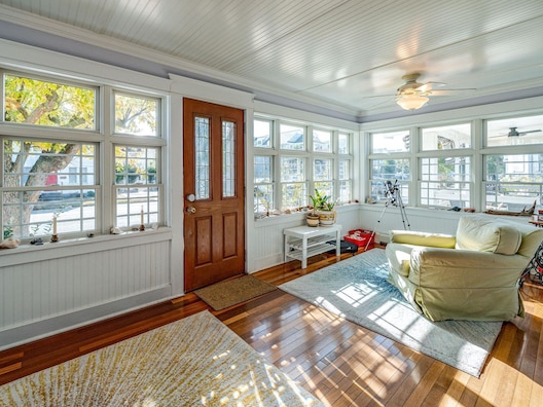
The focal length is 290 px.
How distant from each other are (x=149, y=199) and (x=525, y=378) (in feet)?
11.3

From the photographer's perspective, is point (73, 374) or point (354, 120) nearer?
point (73, 374)

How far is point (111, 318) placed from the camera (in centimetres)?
278

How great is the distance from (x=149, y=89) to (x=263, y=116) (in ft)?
5.51

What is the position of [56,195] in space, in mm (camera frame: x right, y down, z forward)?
(-1920, -71, 2606)

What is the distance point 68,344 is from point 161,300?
36.5 inches

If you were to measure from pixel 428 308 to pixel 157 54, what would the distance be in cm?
361

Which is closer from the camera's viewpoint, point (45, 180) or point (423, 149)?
point (45, 180)

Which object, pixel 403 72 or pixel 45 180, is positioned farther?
pixel 403 72

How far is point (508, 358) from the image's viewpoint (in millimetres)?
2167

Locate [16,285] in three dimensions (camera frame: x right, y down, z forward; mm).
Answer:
(-2027, 649, 2339)

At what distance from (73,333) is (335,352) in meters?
2.19

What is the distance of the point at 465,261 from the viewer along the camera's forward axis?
2.54 m

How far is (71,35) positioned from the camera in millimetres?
2489

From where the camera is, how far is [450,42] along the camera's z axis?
2757 millimetres

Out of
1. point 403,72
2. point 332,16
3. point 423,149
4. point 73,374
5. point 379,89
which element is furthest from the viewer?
point 423,149

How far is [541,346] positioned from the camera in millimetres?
2293

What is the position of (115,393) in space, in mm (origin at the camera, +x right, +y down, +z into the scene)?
(-967, 1176, 1835)

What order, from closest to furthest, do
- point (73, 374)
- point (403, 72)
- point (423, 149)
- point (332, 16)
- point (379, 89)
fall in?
1. point (73, 374)
2. point (332, 16)
3. point (403, 72)
4. point (379, 89)
5. point (423, 149)

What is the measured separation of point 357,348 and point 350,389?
0.45 meters

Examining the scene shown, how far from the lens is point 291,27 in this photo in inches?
98.2

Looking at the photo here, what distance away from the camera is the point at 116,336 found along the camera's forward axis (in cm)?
247

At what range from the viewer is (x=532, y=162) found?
157 inches
